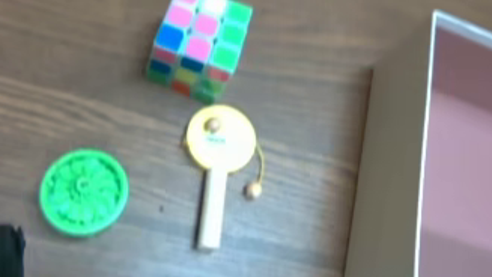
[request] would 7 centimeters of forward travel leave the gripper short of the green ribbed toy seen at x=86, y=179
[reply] yes
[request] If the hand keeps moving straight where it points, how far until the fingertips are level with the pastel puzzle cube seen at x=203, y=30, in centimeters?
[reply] ~24 centimeters
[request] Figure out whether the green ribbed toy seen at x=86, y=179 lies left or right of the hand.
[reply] left
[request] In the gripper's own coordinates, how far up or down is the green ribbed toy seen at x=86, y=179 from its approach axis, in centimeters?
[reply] 12 centimeters down
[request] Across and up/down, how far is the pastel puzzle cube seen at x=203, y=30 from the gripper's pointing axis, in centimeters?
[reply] 4 centimeters to the left, 5 centimeters down
